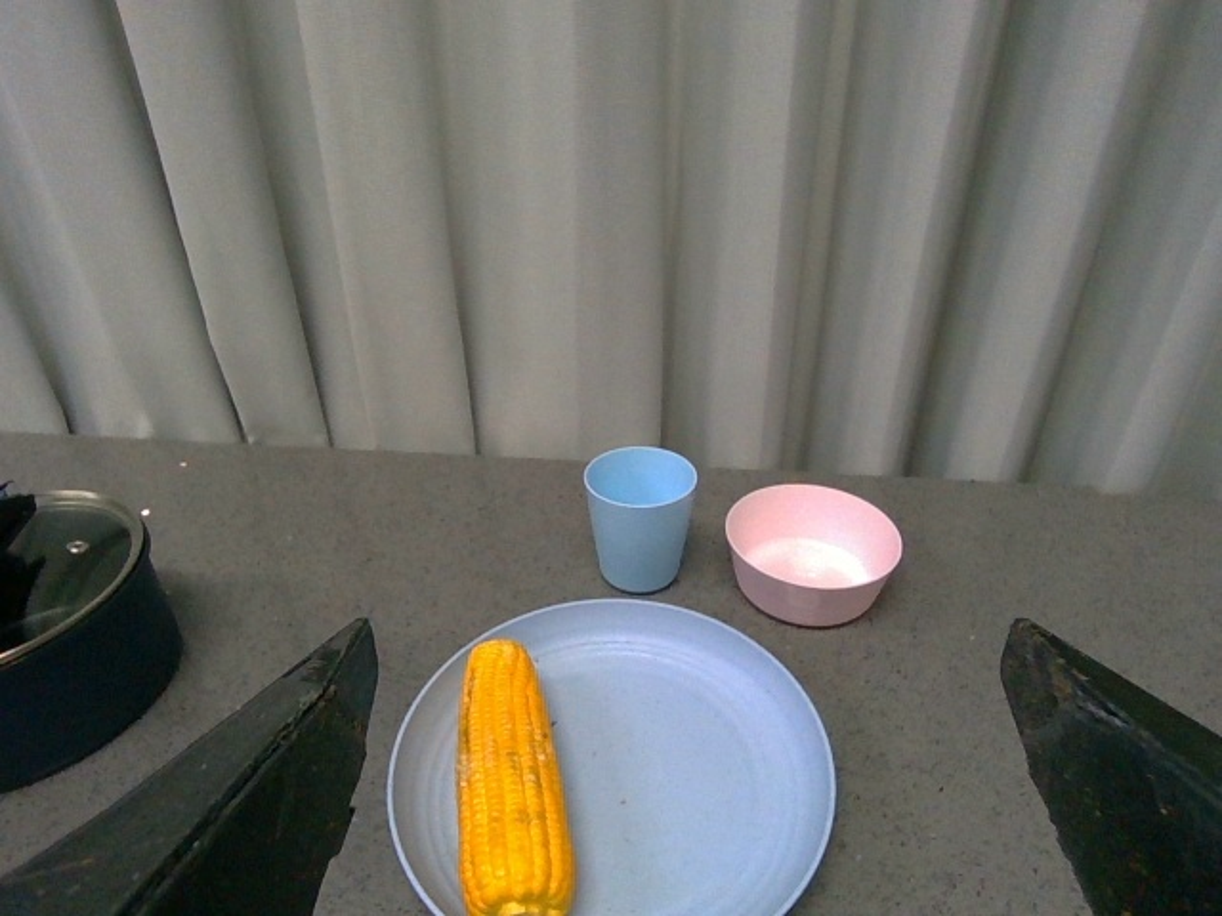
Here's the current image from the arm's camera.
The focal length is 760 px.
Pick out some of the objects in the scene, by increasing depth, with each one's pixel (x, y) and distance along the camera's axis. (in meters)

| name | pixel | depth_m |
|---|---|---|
| yellow corn cob | [516, 855] | 0.321 |
| white plate | [699, 771] | 0.408 |
| blue cup | [640, 499] | 0.563 |
| pink bowl | [804, 554] | 0.571 |

